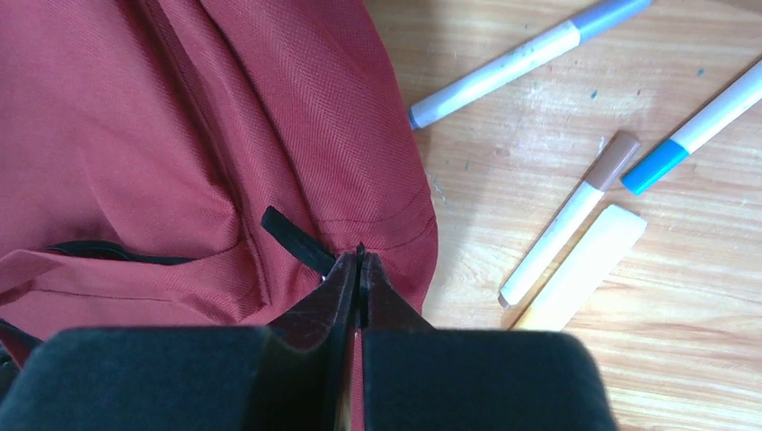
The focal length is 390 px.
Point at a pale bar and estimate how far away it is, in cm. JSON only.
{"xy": [585, 264], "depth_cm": 22.2}
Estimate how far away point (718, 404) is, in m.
0.255
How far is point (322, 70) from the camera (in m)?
0.140
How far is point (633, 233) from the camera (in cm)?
21.1
